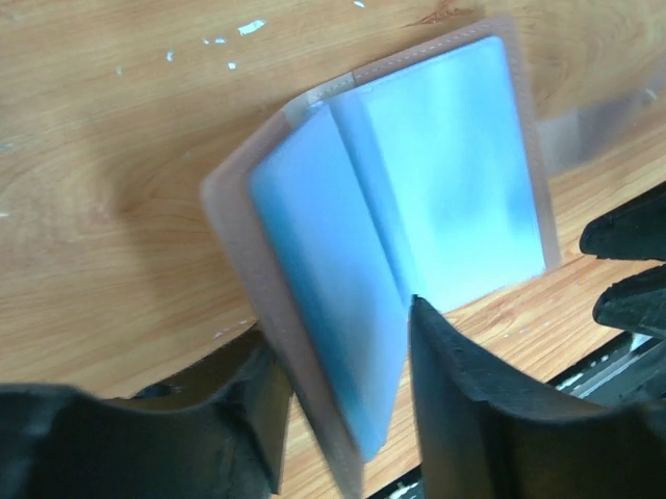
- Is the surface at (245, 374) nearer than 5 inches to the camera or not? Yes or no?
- yes
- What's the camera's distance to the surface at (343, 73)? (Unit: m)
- 0.156 meters
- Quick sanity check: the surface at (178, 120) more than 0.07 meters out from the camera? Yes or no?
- yes
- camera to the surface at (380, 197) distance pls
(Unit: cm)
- 16.4 centimeters
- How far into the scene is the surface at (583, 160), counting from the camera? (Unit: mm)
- 213 millimeters
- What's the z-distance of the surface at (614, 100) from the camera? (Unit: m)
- 0.210 meters
